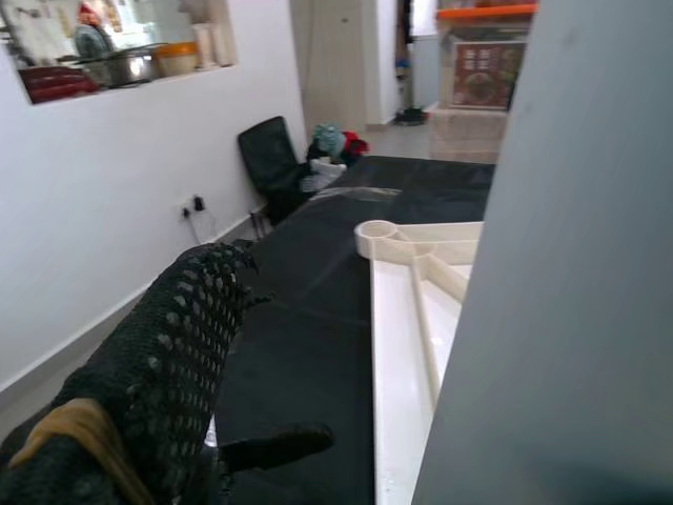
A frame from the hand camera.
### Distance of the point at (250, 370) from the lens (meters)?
0.454 m

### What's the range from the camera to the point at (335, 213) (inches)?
32.6 in

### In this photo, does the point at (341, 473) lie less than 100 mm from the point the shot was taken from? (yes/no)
no

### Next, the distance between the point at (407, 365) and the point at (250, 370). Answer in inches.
6.7 in

